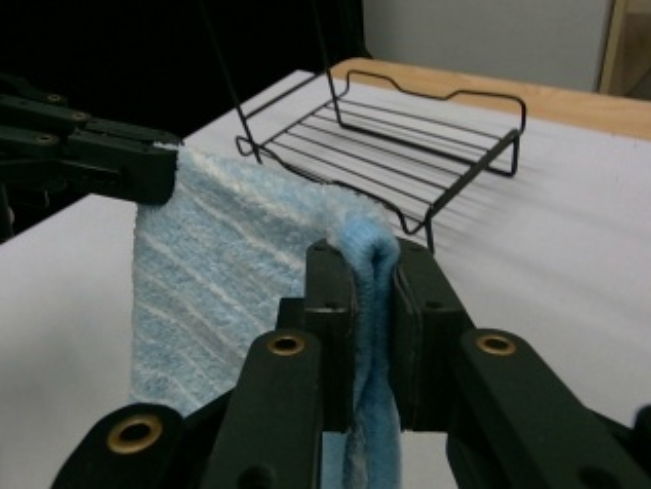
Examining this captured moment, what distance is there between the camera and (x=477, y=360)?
0.210 ft

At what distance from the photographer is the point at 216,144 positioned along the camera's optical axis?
51.5 cm

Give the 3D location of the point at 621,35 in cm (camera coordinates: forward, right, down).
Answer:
(121.5, 81.2, -57.3)

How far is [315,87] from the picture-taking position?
574 millimetres

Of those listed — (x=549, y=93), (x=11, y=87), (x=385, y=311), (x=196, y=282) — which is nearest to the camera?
(x=385, y=311)

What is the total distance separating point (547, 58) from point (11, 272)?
1.49m

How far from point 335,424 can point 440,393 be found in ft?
0.06

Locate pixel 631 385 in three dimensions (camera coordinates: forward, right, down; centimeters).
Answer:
(21.6, 15.0, 6.9)

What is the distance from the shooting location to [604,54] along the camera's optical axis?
1.25 metres

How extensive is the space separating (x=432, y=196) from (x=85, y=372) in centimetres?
28.6

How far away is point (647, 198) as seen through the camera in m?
0.30

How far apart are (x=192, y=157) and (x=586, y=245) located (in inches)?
9.78

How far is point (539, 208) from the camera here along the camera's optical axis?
320 mm

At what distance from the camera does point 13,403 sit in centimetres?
30.0

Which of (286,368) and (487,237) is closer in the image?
(286,368)

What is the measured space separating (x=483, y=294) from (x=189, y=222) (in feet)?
0.62

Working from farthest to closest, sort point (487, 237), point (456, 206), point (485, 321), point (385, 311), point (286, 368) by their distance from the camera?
point (456, 206)
point (487, 237)
point (485, 321)
point (385, 311)
point (286, 368)

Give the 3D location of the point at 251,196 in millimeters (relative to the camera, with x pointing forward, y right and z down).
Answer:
(144, -24, -16)

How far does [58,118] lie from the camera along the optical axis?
0.610 ft

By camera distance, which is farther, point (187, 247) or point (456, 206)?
point (456, 206)

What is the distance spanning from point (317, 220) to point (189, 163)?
0.08m

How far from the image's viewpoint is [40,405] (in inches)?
11.56
